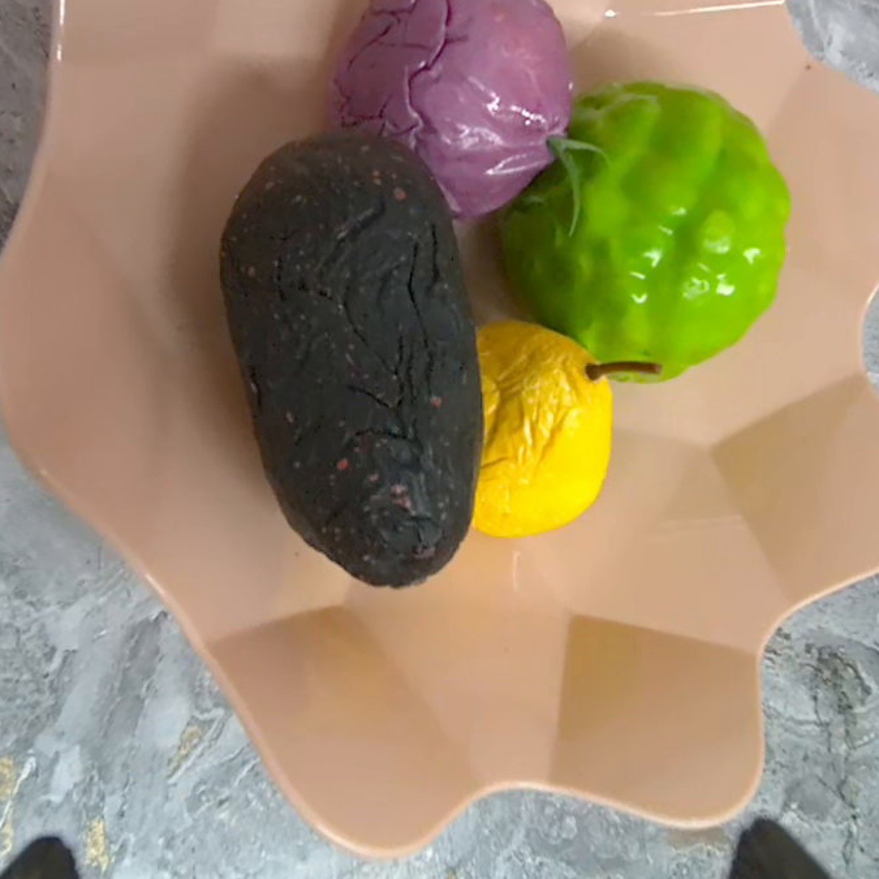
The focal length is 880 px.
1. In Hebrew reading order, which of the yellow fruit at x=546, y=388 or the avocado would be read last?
the avocado
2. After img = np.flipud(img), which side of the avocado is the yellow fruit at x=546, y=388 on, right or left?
right
